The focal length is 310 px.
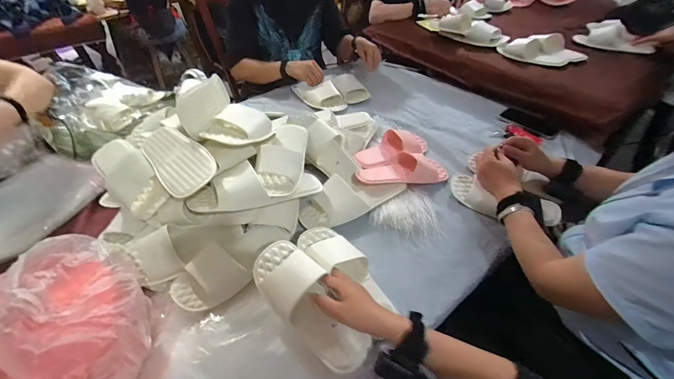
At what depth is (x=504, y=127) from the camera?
2.801 ft

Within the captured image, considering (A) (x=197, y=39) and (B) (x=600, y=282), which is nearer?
(B) (x=600, y=282)

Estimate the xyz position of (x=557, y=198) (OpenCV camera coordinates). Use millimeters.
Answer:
(503, 20, 698)

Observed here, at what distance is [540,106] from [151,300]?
3.523 ft

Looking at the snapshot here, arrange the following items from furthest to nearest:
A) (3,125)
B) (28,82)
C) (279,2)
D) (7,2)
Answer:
(7,2) → (279,2) → (28,82) → (3,125)

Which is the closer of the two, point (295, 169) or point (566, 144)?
point (295, 169)

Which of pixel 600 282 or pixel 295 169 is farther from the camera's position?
pixel 295 169

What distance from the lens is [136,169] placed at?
633 millimetres

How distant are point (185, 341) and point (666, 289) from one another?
670mm

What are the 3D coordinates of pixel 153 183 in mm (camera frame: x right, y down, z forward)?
(-382, -13, 638)

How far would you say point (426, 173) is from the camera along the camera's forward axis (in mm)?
731

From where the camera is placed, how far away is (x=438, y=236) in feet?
2.112

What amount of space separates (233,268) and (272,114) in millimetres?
533

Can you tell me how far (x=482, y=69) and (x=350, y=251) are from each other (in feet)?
2.630

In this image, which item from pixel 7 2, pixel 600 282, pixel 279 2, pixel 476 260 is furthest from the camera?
pixel 7 2

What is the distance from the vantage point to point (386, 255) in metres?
0.637

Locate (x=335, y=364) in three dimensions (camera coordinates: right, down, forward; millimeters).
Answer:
(-3, 263, 460)

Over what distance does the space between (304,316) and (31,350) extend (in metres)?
0.335

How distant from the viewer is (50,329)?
15.28 inches

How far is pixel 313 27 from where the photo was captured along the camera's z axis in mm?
1141

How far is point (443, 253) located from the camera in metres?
0.622

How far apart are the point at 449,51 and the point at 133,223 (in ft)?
3.694

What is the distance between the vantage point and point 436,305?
0.566 m
